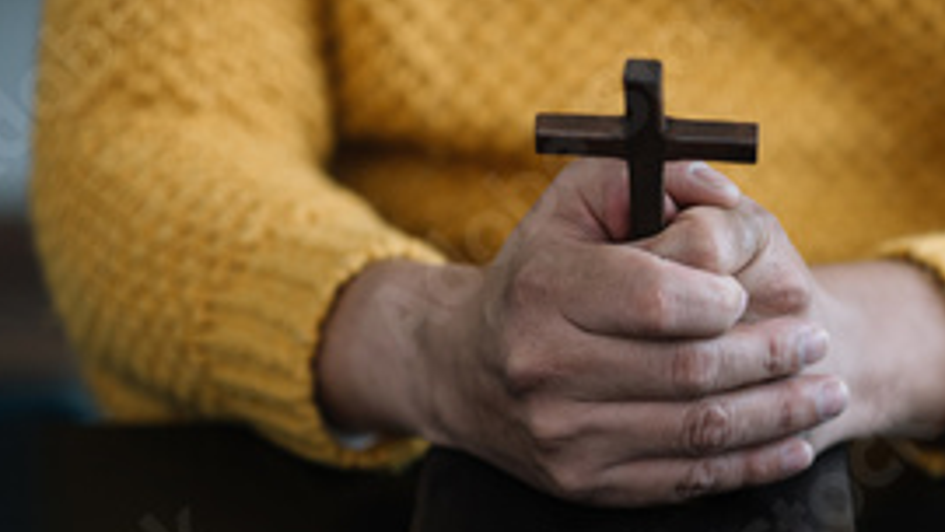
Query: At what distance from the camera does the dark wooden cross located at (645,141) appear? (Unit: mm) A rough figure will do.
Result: 926 millimeters
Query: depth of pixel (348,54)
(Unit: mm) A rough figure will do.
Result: 1307 millimeters
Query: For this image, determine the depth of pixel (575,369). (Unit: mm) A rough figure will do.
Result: 981 millimeters
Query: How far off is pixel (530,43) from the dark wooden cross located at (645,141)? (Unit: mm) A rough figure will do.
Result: 381 millimeters
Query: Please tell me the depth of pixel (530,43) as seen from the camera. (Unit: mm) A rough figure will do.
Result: 1302 millimeters
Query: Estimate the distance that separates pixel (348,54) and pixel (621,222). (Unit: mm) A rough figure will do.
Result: 344 millimeters
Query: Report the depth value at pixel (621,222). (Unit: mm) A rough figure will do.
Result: 994 millimeters
